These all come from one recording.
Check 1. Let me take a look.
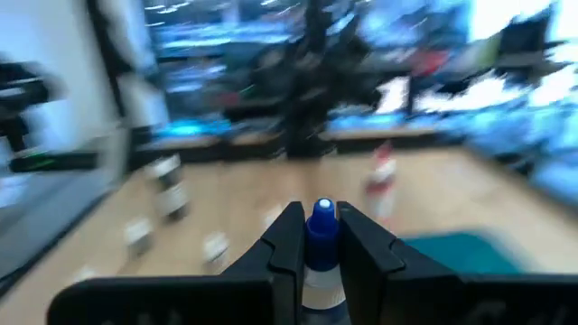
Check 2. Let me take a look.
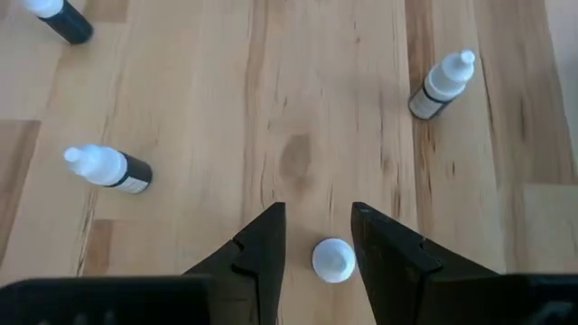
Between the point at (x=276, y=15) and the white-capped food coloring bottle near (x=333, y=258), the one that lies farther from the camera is the point at (x=276, y=15).
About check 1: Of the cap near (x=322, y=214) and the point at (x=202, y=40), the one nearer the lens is the cap near (x=322, y=214).
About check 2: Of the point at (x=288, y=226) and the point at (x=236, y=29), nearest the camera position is the point at (x=288, y=226).
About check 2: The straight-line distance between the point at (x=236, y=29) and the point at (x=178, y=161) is 9.1 centimeters.
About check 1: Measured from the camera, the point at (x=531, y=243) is 38.0 centimeters away.
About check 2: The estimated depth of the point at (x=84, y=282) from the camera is 3.5 centimeters.
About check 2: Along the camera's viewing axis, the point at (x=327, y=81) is 17.6 centimeters out.
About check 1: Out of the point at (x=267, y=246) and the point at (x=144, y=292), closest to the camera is the point at (x=144, y=292).
